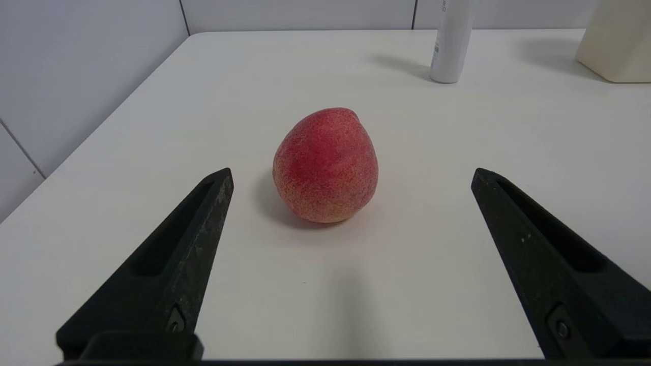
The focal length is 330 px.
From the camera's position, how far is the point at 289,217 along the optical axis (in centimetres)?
24.5

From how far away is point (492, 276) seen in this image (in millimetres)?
203

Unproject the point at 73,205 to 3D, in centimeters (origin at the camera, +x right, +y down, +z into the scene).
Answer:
(-20.1, 1.6, 25.9)

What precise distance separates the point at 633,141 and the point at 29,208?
0.54 meters

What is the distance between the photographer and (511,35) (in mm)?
550

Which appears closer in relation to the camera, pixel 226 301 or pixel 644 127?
pixel 226 301

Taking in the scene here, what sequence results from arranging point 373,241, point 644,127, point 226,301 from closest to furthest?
point 226,301, point 373,241, point 644,127

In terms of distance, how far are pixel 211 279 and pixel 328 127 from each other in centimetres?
12.1

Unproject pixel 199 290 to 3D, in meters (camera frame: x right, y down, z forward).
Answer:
(-0.034, 0.028, 0.088)

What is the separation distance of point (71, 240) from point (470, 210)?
0.957 ft

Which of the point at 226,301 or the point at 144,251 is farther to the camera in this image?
the point at 226,301

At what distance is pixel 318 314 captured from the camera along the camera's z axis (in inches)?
7.37

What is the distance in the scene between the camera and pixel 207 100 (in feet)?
1.28

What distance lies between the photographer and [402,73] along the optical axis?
43.4cm

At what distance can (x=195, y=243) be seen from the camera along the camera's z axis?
0.09 m

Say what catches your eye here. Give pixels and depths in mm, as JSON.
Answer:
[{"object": "peach", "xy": [325, 165], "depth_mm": 197}]

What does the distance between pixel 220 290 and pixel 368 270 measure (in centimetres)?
9.3

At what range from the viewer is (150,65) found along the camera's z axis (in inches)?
18.56
